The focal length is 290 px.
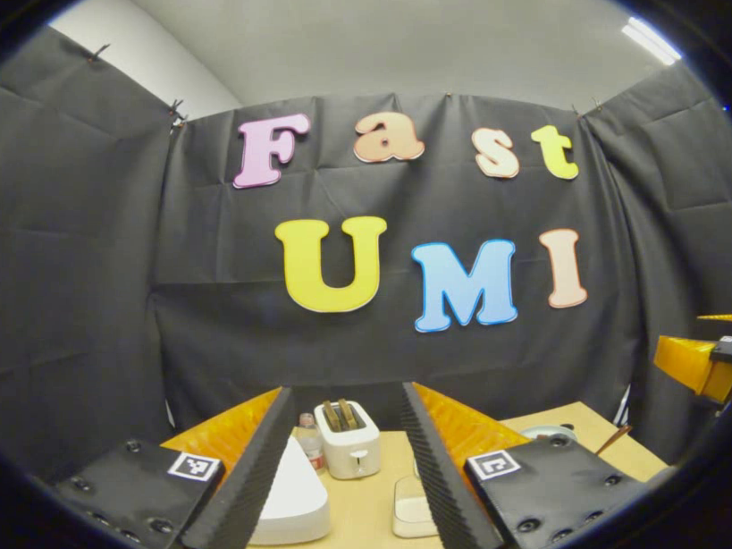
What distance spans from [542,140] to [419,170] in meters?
0.54

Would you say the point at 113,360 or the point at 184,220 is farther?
the point at 184,220

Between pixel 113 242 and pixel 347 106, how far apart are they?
1025mm

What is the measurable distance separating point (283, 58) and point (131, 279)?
7.139 feet

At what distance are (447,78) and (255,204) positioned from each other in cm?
207.5

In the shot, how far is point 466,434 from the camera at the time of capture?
0.316 feet

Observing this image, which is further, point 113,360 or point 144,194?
point 144,194

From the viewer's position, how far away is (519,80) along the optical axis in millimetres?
1577

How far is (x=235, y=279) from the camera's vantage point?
0.89 metres

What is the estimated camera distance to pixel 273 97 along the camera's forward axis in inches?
81.63

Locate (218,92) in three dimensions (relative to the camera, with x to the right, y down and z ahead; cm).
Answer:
(-127.6, -182.7, 177.7)

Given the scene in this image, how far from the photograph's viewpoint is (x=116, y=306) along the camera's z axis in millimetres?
679

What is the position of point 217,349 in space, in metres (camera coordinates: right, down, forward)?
(-0.511, 0.302, 0.866)

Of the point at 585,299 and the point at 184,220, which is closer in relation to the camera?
the point at 585,299

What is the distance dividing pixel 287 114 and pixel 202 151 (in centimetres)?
39.2

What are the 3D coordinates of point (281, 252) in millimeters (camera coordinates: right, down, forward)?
(-274, -80, 890)

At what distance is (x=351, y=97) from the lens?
907mm

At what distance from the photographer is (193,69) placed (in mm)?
1374

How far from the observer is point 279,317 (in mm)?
873

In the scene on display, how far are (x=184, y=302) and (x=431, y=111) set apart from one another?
121.0 cm

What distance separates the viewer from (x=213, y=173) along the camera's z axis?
0.92 metres
